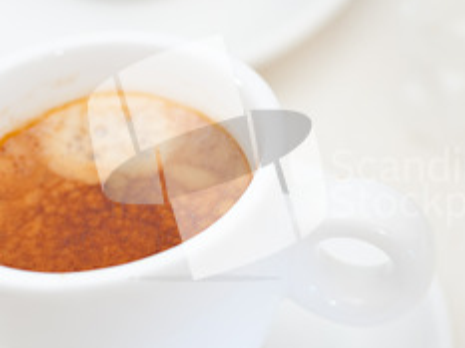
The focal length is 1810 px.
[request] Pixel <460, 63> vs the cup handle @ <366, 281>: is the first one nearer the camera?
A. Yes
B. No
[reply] B
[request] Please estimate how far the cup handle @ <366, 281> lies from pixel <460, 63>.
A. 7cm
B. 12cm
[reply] A
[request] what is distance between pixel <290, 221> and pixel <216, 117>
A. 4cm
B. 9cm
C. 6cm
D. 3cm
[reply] D
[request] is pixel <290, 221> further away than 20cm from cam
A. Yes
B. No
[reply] A
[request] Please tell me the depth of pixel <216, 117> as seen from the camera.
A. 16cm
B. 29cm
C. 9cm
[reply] B
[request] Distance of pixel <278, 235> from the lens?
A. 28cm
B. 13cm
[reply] A
